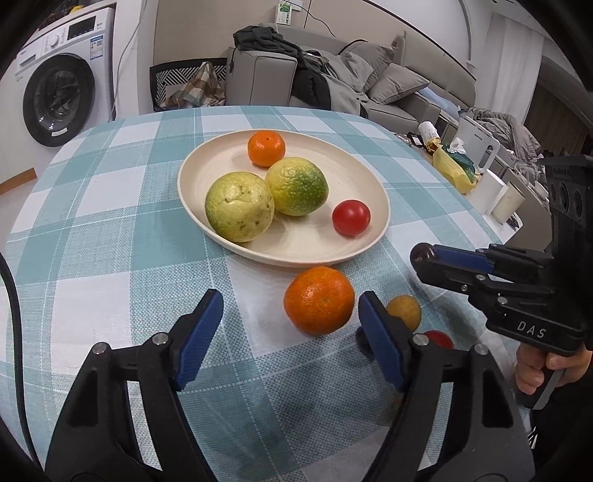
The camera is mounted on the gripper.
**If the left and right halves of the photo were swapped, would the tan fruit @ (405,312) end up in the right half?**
no

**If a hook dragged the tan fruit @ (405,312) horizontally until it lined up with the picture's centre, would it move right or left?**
left

